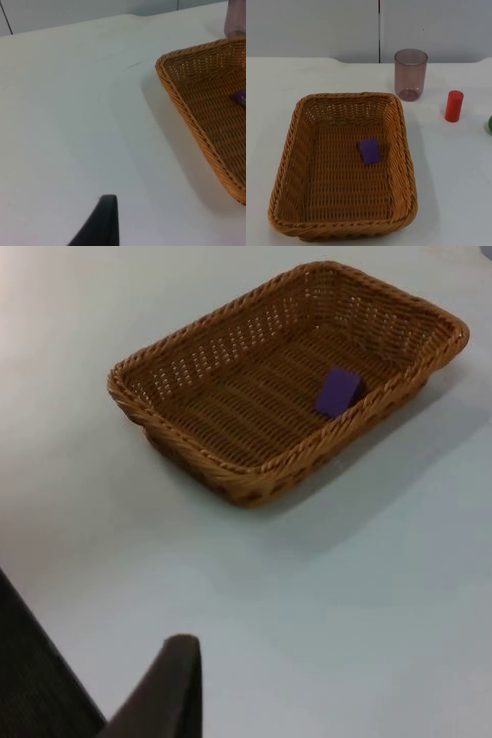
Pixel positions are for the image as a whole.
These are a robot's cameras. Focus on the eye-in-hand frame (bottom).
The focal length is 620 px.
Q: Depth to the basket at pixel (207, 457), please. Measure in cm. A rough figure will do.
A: 46
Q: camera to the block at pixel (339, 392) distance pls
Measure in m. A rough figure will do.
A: 0.56
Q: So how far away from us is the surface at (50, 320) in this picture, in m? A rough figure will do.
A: 0.70
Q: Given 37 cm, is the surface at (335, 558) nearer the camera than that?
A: no
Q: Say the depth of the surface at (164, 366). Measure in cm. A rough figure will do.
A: 57
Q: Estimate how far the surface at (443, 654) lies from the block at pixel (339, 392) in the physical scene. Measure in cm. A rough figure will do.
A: 25
